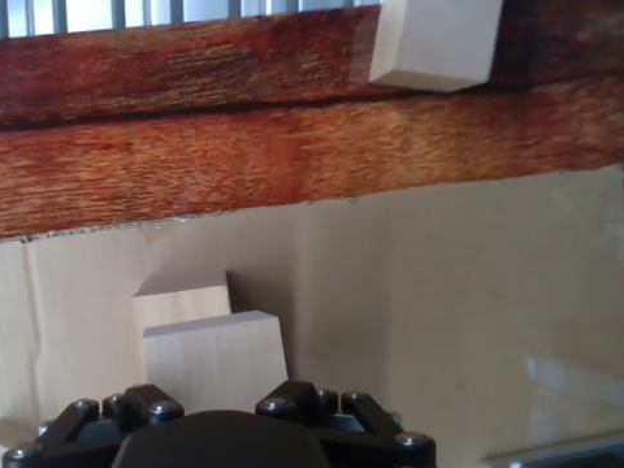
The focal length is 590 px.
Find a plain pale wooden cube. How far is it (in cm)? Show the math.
Pixel: (436, 33)
Endpoints: (377, 34), (492, 48)
Size in pixels = √((492 − 377)² + (48 − 34)²) = 116 px
Real size ≈ 7.4 cm
Distance = focal length × real size ÷ size in pixels = 590 × 7.4 ÷ 116 = 37.6 cm
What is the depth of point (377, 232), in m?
0.420
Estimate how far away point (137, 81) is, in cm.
40.7
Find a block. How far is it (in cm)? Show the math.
Pixel: (183, 298)
Endpoints: (134, 311), (226, 286)
Size in pixels = √((226 − 134)² + (311 − 286)²) = 95 px
Real size ≈ 5.8 cm
Distance = focal length × real size ÷ size in pixels = 590 × 5.8 ÷ 95 = 36.0 cm
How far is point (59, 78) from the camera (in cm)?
40.5
